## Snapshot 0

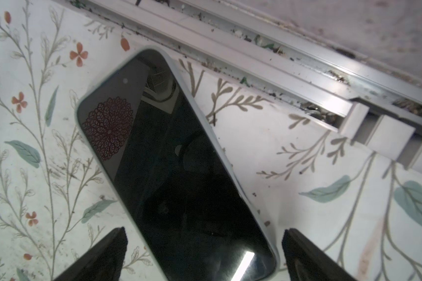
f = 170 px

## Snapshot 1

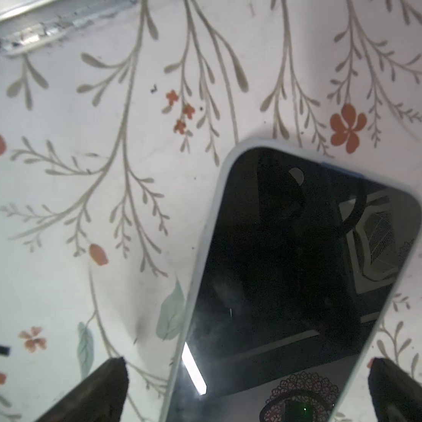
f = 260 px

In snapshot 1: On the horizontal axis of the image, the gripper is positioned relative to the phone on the left.
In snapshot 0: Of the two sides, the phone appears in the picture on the left.
